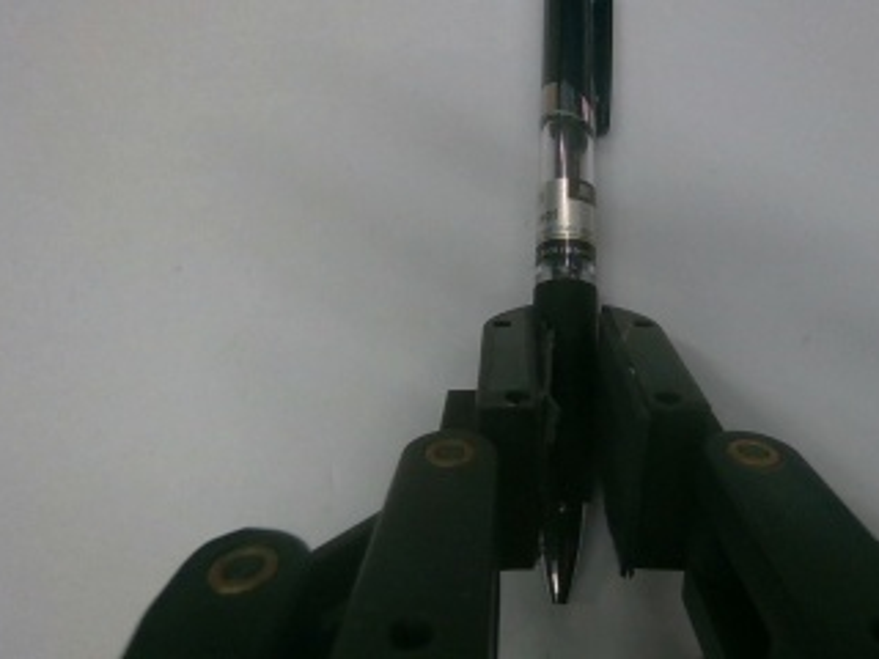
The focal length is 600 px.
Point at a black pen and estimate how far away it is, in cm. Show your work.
Position in the image: (553, 292)
Edge pixels: (533, 300), (597, 302)
Size in the image = √((597 - 533)² + (302 - 300)²) = 64 px
Physical size ≈ 1.0 cm
Depth = focal length × physical size / size in the image = 600 × 1.0 / 64 = 9.4 cm
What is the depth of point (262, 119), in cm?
13.3
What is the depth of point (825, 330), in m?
0.12
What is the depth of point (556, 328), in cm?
9.5
